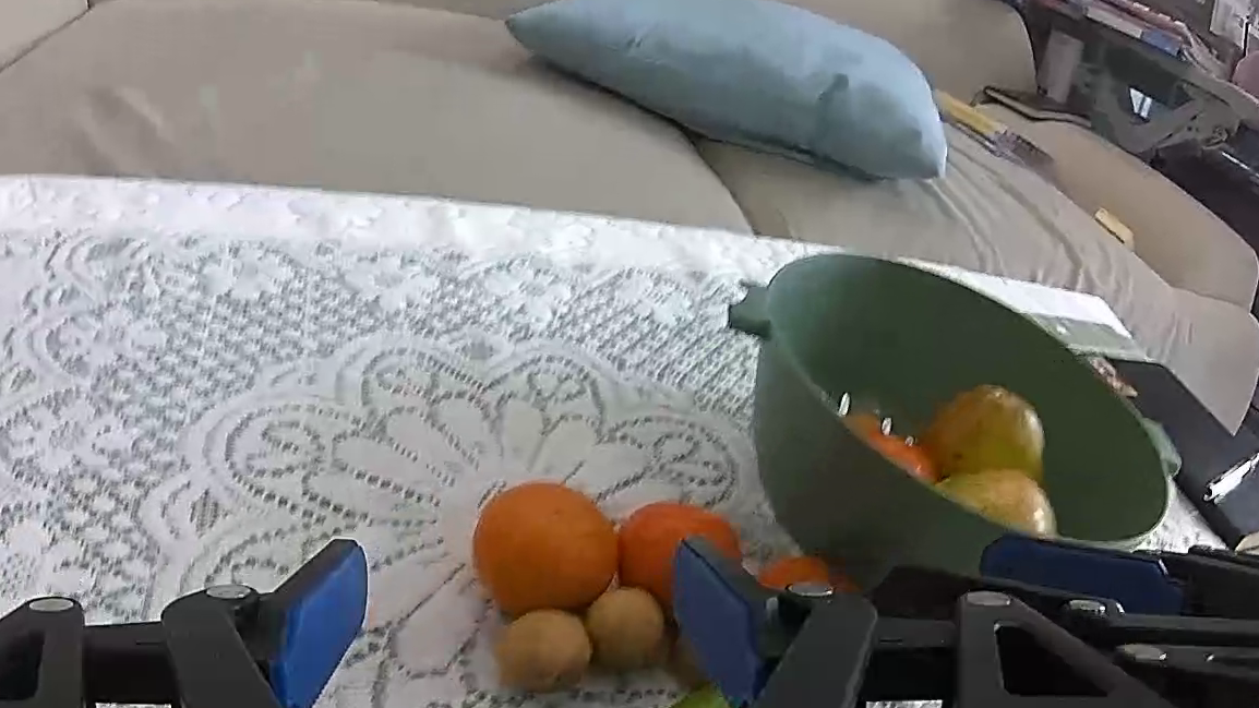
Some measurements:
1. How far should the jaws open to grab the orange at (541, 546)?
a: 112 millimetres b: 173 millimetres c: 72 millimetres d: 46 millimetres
d
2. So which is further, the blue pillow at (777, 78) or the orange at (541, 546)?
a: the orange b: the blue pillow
b
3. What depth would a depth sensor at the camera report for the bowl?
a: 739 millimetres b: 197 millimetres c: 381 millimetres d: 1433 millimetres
c
